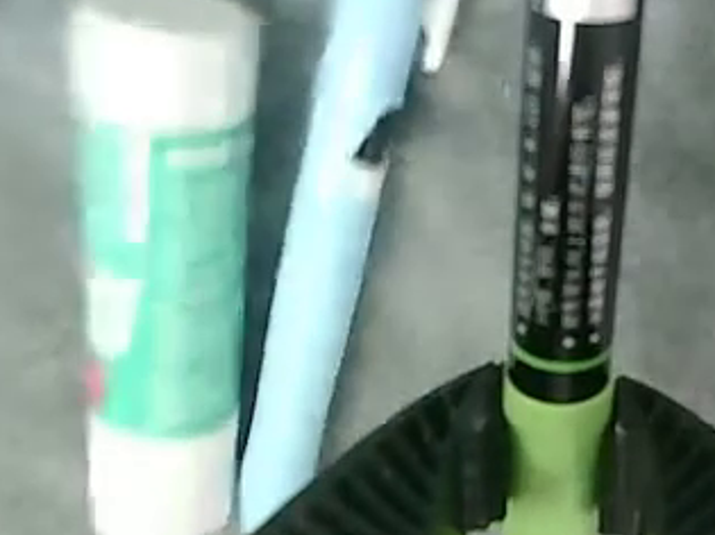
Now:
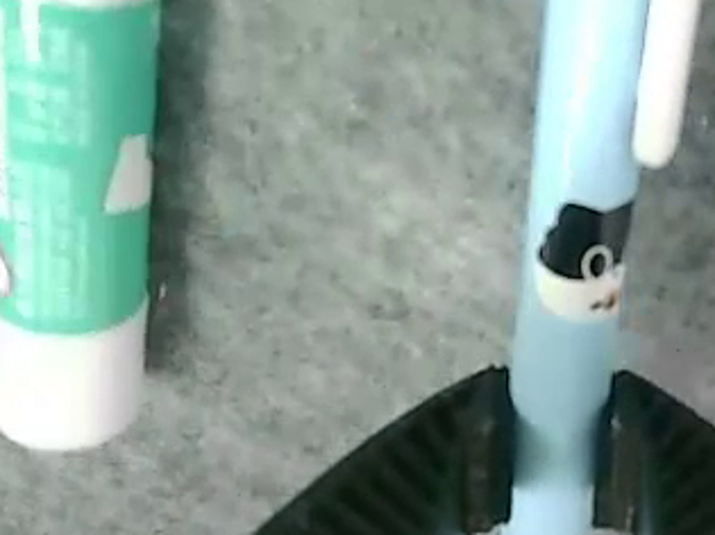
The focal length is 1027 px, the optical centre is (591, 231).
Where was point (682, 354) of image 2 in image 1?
hidden
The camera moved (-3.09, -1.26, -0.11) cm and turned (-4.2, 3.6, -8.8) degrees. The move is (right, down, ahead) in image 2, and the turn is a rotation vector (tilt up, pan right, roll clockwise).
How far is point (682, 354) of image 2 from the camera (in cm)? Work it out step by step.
Same point in image 1: hidden, so can't triangulate
Estimated depth ≈ 16.0 cm
